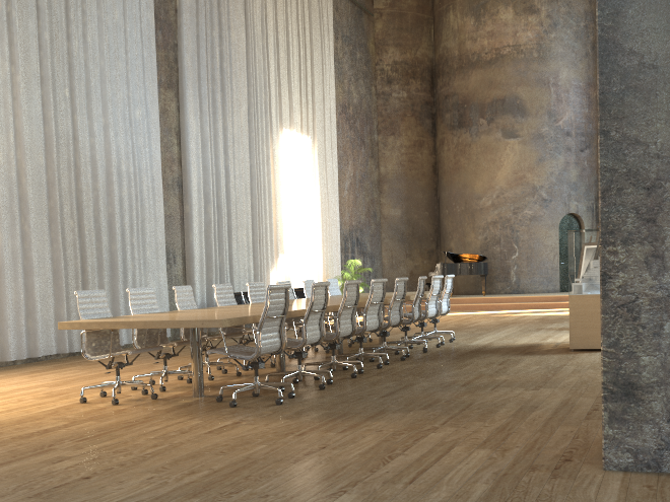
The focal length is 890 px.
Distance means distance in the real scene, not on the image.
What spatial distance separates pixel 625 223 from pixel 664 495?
1.40m

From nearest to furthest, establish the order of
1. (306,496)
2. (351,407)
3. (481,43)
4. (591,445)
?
(306,496), (591,445), (351,407), (481,43)

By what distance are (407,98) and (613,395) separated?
941 inches

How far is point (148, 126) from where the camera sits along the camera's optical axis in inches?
606

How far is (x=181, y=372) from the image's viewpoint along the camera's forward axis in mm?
8994

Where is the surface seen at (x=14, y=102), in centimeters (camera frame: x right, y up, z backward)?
(-433, 198, -1241)

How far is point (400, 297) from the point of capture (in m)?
11.2

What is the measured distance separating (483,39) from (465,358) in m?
17.3

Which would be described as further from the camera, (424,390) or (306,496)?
(424,390)

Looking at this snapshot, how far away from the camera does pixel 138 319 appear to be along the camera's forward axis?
7605 millimetres

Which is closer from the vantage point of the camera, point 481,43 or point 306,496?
point 306,496

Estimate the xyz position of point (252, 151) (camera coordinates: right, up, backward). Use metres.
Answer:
(-1.73, 2.06, -19.03)

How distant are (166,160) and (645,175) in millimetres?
12538

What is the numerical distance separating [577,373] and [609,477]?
15.0 ft

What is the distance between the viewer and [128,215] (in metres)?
14.7

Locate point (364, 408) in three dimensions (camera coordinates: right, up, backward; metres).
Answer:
(0.24, -1.27, -7.13)

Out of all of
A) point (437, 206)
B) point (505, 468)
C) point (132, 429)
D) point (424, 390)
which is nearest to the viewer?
point (505, 468)

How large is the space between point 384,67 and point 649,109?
23602 millimetres

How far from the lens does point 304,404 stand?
7485mm

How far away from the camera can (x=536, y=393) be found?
24.8 ft

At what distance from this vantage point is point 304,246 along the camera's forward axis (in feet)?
70.1

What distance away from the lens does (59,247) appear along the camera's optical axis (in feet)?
42.3

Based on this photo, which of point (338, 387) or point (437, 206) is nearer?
point (338, 387)
